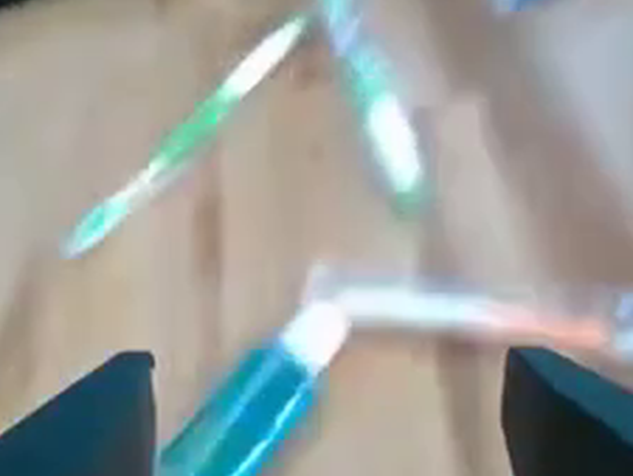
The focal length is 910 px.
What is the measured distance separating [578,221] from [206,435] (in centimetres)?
17.4

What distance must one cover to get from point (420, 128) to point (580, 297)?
0.410 ft

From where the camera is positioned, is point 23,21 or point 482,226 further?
point 23,21

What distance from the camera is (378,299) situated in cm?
38.3

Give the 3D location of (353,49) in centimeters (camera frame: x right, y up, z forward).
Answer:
(1.9, 10.1, 48.7)

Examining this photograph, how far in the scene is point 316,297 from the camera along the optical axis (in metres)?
0.398

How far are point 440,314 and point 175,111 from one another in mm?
215

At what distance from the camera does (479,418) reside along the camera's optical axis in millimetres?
342

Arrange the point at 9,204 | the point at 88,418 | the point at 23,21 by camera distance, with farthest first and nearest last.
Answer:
the point at 23,21 → the point at 9,204 → the point at 88,418

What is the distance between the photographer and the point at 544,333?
35.2 centimetres

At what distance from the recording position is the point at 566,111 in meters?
0.423

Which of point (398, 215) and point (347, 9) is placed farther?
point (347, 9)

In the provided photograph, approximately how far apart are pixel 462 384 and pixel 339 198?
0.117m

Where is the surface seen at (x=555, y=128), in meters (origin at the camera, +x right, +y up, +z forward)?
(0.107, 0.050, 0.419)

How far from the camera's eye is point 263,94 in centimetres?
49.4

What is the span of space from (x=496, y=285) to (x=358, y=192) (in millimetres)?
86

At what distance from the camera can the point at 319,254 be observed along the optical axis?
41.3 centimetres

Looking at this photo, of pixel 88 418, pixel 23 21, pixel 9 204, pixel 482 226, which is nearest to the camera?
pixel 88 418

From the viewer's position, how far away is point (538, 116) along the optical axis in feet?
1.399

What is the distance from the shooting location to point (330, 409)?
362 millimetres

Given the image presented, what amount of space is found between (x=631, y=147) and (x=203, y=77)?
9.47 inches

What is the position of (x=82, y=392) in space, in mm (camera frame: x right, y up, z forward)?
(-24, -16, 91)
